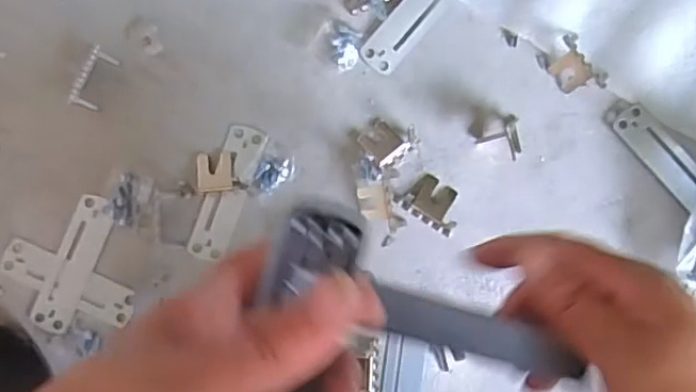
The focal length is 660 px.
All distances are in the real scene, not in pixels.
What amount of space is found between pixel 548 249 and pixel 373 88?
0.21 meters

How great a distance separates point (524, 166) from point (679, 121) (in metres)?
0.12

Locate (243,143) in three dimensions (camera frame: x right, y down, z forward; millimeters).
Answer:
(-72, -37, 460)

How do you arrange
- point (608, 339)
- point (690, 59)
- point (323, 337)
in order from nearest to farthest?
point (323, 337) < point (608, 339) < point (690, 59)

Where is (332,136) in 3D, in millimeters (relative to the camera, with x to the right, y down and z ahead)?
(-11, -41, 459)

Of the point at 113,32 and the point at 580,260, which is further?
the point at 113,32

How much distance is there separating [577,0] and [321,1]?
18.0cm

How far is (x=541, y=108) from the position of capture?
1.510 feet

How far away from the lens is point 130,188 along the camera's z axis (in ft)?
1.50

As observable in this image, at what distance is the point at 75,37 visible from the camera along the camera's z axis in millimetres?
462

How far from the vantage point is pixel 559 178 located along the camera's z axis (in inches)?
18.15

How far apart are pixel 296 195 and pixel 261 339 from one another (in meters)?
0.27

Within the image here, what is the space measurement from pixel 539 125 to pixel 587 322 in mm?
223

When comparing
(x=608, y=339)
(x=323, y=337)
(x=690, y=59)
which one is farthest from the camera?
(x=690, y=59)

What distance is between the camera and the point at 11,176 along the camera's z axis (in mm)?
459

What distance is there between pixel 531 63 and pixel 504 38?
2.6 centimetres

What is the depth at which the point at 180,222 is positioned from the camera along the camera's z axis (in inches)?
17.73

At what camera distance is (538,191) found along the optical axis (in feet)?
1.51

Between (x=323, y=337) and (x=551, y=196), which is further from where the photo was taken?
(x=551, y=196)

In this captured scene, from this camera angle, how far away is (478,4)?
456mm

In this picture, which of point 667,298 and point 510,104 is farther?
point 510,104

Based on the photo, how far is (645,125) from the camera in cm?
45.9

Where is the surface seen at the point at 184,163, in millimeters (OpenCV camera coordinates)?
(-112, -23, 460)
